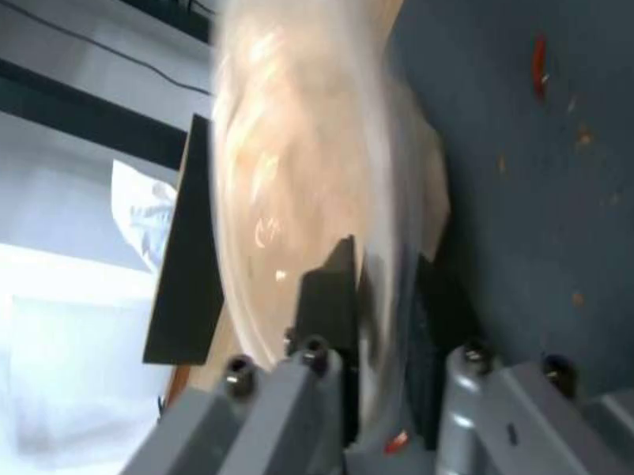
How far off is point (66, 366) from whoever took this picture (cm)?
roughly 61.1 cm
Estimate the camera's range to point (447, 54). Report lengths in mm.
roughly 183 mm
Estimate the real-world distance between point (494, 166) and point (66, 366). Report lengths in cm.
roughly 67.1 cm
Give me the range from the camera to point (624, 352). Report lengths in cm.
roughly 9.9 cm
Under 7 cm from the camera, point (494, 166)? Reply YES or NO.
NO
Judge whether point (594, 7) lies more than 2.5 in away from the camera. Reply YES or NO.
YES
